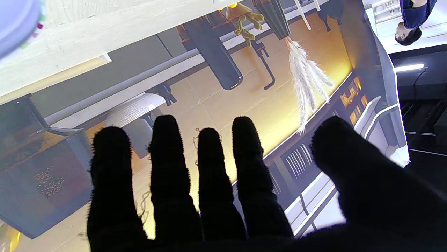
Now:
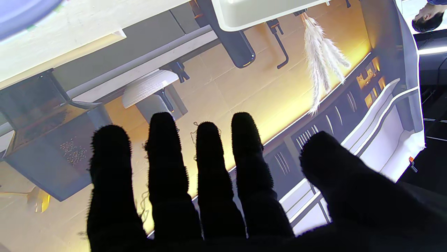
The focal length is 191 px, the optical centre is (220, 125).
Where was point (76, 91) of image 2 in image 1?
[54, 117]
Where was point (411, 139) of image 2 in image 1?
[396, 153]
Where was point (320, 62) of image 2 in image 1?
[305, 82]
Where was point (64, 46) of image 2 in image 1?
[44, 72]
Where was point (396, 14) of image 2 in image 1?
[372, 37]
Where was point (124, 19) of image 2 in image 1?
[109, 44]
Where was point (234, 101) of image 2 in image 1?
[223, 123]
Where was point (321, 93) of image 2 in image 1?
[308, 112]
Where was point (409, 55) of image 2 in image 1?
[387, 74]
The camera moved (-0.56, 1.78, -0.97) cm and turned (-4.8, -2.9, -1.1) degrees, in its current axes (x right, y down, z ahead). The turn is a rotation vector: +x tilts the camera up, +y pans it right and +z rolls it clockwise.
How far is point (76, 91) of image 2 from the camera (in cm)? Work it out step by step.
Same point in image 1: (54, 117)
Lens distortion: small
Corrected for the turn = (54, 117) rotated by (4.8, 2.9, 1.1) degrees = (69, 99)
Parallax in y = 99 - 91 = 8 px, too small to triangulate
Depth by eye ≈ 41.8 cm
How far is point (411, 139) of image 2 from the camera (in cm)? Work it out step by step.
Same point in image 1: (396, 153)
Lens distortion: small
Corrected for the turn = (396, 153) rotated by (4.8, 2.9, 1.1) degrees = (412, 141)
Parallax in y = 141 - 139 = 2 px, too small to triangulate
Depth by eye ≈ 104.4 cm
